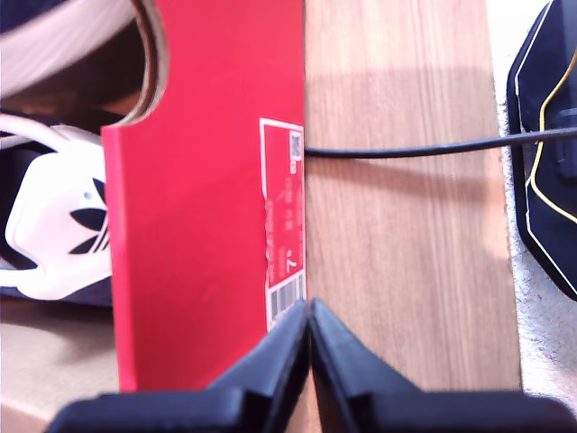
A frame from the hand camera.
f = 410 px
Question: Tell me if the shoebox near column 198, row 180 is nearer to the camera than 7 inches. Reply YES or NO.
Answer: YES

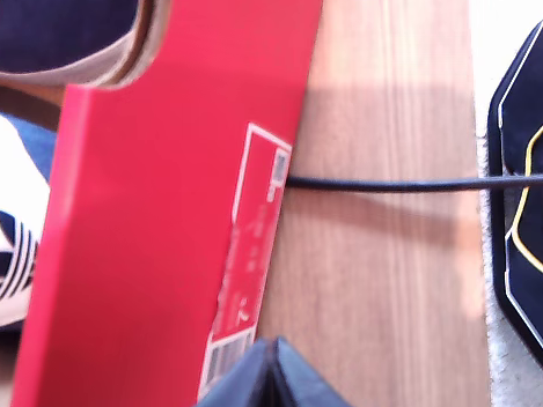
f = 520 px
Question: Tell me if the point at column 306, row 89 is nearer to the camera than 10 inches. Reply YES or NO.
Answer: YES

